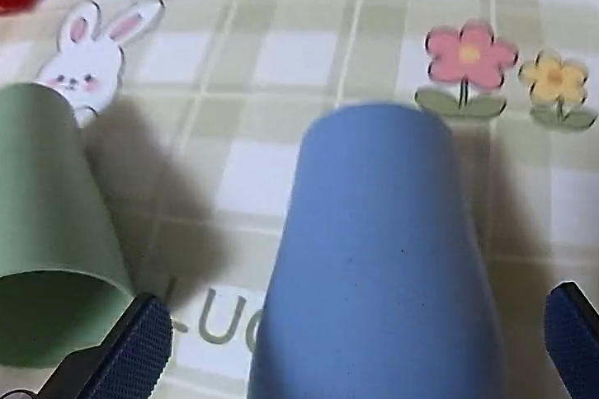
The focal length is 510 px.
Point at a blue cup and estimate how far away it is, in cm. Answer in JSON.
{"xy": [377, 366], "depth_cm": 10.0}
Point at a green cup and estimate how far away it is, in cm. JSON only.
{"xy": [38, 284], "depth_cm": 18.0}
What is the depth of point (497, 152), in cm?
19.7
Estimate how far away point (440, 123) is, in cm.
15.9
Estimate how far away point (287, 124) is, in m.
0.21
